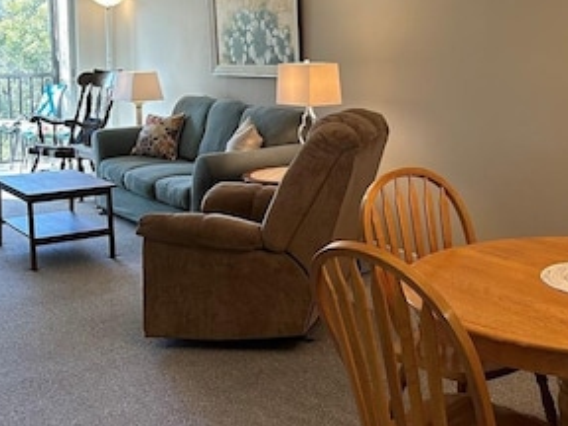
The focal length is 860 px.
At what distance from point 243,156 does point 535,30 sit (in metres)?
1.94

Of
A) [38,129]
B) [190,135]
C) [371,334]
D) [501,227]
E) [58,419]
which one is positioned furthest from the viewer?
[38,129]

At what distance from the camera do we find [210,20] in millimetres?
6902

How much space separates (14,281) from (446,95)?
8.68 feet

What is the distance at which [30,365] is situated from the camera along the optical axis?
12.5 feet

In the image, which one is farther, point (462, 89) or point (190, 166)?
point (190, 166)

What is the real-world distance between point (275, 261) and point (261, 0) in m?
2.95

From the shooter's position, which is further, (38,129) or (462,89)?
(38,129)

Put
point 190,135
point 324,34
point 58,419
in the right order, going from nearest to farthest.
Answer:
1. point 58,419
2. point 324,34
3. point 190,135

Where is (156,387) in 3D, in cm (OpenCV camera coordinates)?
(-49, 68, 353)

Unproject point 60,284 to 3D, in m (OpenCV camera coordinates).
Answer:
(-1.24, 0.39, 4.95)

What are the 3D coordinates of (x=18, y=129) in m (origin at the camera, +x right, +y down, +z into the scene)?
(-2.64, -0.85, 8.75)

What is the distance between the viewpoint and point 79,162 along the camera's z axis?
789 cm

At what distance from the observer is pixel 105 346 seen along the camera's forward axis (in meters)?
4.00

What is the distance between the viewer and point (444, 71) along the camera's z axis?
4.65 metres

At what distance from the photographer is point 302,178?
3605mm

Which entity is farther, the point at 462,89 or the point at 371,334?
the point at 462,89

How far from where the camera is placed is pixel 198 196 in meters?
5.21

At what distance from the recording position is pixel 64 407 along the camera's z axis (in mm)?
3376

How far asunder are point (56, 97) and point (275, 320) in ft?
17.5

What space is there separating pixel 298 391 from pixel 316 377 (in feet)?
0.48

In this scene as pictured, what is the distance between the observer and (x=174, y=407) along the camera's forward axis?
3349 millimetres

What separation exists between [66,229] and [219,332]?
1.99 metres
